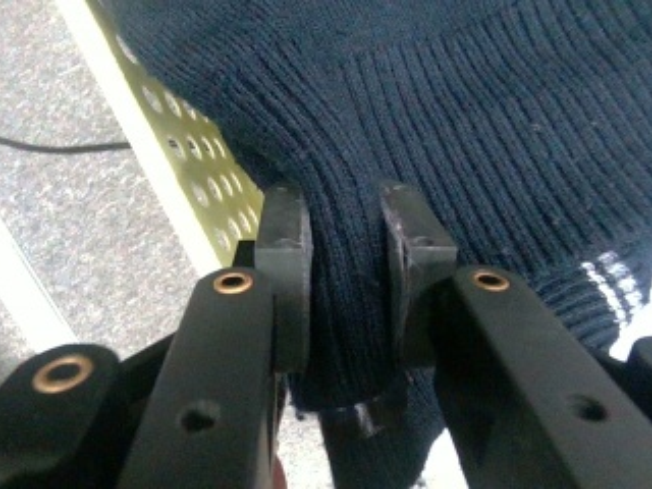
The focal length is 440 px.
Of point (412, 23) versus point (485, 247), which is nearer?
point (485, 247)

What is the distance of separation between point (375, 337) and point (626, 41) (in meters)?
0.131

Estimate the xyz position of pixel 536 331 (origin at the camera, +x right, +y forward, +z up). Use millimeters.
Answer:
(31, 67, -13)

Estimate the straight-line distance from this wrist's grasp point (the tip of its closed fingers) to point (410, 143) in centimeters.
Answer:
3.9

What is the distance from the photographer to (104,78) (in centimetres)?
11.3

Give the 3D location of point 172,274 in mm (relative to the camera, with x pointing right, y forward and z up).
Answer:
(-304, 865, -58)

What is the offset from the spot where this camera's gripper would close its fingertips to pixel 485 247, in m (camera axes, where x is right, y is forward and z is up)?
(0.041, 0.012, -0.005)

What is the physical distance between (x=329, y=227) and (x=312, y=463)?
1.000 meters

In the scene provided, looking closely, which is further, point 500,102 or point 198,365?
point 500,102

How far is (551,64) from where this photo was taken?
143mm

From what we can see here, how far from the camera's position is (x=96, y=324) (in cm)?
88.0

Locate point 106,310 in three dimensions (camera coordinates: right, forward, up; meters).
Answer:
(-0.441, 0.875, -0.133)

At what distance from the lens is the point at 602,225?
0.401 ft

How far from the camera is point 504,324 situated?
6.8cm

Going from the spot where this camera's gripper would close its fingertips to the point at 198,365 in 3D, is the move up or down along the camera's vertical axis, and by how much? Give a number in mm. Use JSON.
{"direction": "down", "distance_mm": 21}

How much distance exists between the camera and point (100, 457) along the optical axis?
0.054 metres

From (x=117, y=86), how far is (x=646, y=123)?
15.3cm

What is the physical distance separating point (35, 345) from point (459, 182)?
101.4cm

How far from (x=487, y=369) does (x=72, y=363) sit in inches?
2.35

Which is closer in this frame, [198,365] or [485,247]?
[198,365]

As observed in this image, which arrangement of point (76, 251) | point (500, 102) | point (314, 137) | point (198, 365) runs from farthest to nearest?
1. point (76, 251)
2. point (500, 102)
3. point (314, 137)
4. point (198, 365)

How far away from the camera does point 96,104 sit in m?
0.810

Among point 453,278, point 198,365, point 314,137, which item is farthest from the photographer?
point 314,137

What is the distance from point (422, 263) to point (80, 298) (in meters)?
0.944

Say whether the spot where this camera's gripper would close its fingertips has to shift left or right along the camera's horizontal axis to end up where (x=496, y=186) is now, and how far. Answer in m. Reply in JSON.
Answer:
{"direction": "right", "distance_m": 0.046}

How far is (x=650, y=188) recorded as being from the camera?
127mm

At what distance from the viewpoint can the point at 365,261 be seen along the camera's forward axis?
0.325ft
